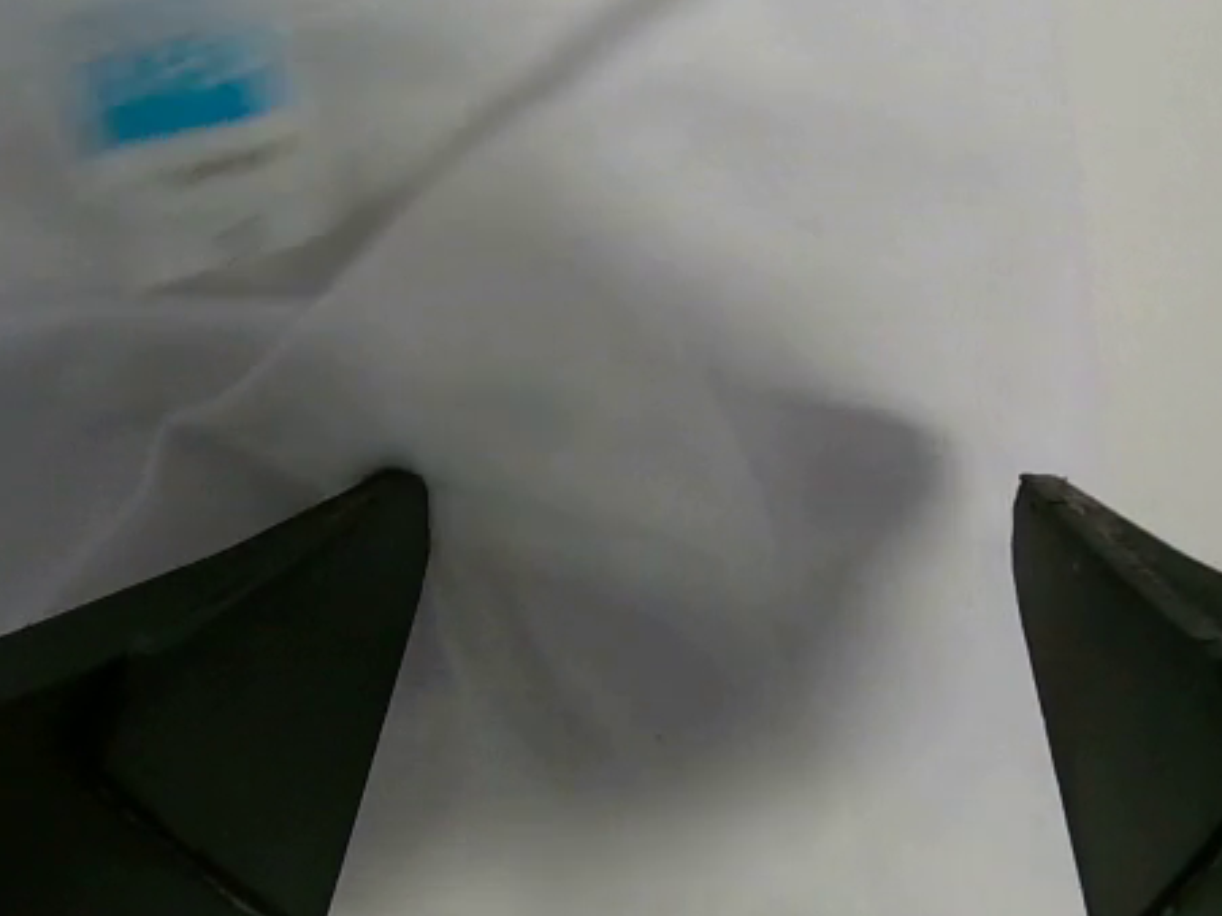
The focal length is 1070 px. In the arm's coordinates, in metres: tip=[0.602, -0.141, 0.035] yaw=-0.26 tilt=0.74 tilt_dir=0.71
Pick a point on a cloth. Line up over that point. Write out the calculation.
Cloth: pixel (700, 285)
Where the gripper would land: (667, 459)
Gap right in the picture ~ 0.005 m
Gap up in the picture ~ 0.026 m
Picture right, in the arm's axes = (cos(yaw), sin(yaw)) = (cos(-0.26), sin(-0.26)) = (0.966, -0.257)
Picture up, in the arm's axes = (-sin(yaw), cos(yaw)) = (0.257, 0.966)
Move = gap right * picture right + gap up * picture up = 0.005 * (0.966, -0.257) + 0.026 * (0.257, 0.966) = (0.012, 0.024) m
Goal = tip + move = (0.602, -0.141) + (0.012, 0.024) = (0.614, -0.117) m
Distance to move = sqrt(0.012**2 + 0.024**2) = 0.027 m
Lined up before the move (within 0.02 m)? 0.027 >= 0.02, so no
